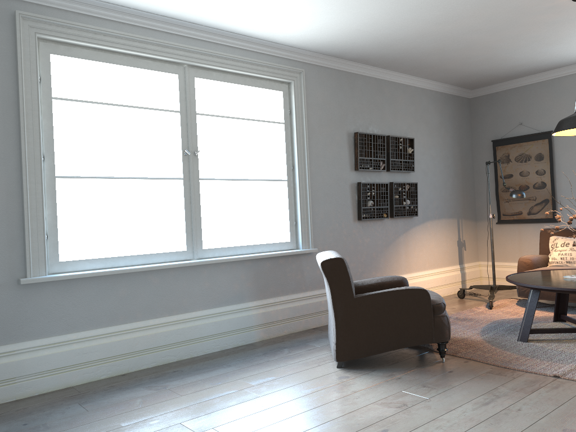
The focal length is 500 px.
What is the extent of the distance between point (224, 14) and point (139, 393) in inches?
114

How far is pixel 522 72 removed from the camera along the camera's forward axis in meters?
6.13

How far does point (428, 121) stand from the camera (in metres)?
6.36

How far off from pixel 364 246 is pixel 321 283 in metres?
0.74

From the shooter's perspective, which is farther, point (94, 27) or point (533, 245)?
point (533, 245)

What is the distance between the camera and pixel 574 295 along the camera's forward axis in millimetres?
4794

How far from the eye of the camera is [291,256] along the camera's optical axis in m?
4.81

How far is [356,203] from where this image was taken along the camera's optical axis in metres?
5.43

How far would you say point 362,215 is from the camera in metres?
5.40

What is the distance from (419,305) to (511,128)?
4078 mm

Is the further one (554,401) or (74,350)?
(74,350)

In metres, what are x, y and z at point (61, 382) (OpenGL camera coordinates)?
(-1.55, -1.15, -3.40)

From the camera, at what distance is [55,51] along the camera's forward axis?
3545 millimetres

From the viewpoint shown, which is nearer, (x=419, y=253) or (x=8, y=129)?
(x=8, y=129)

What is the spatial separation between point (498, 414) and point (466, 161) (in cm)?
482

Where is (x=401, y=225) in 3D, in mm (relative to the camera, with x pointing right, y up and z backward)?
(1351, -148, -5916)

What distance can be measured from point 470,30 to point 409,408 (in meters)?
3.48

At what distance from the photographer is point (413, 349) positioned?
3958 millimetres

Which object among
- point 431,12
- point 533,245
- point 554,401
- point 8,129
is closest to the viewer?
point 554,401

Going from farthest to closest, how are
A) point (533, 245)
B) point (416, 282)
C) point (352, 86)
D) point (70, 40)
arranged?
point (533, 245)
point (416, 282)
point (352, 86)
point (70, 40)

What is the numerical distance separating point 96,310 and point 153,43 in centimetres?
211

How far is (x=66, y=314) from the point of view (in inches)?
137

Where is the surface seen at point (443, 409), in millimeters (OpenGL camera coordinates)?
(846, -1072, -2713)
